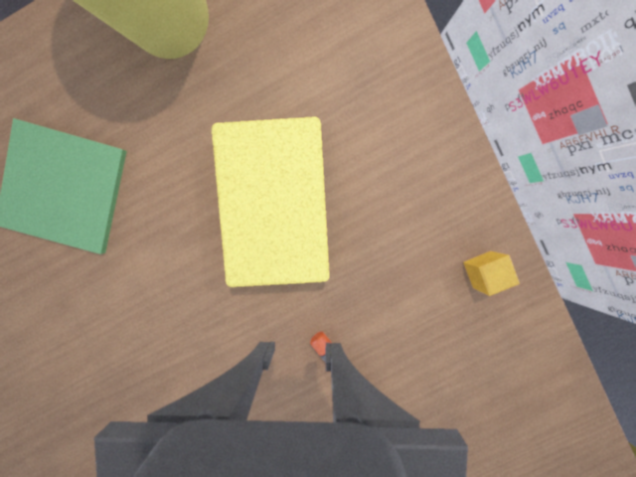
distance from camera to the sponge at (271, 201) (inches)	7.2
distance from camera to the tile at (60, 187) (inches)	8.0
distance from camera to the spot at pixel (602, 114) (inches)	16.8
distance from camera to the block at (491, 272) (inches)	7.5
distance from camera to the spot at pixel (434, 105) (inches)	7.9
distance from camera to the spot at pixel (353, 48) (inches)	7.8
